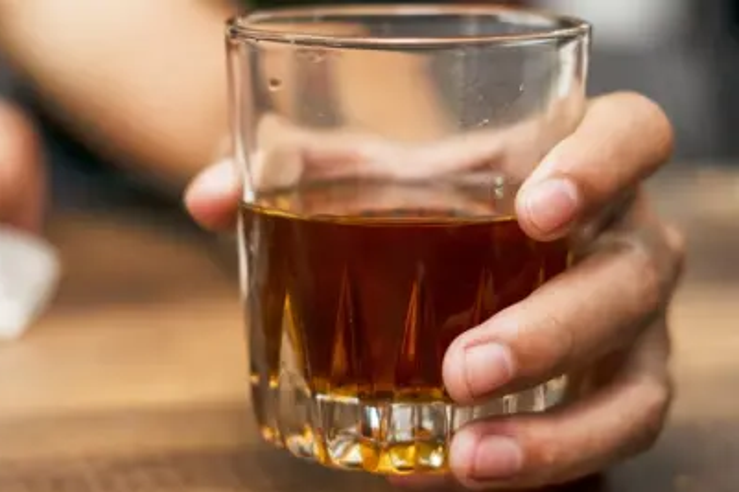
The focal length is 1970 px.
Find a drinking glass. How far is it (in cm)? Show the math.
Location: (389, 212)
Opposite edges: (341, 467), (430, 6)
Apparent size = sqrt((430 - 341)^2 + (467 - 6)^2) = 470 px
True size: about 10.3 cm
Distance from the camera = focal length * true size / apparent size = 1970 * 10.3 / 470 = 43.2 cm
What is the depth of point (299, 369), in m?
0.434
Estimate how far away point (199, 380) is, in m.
0.534
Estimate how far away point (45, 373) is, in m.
0.540
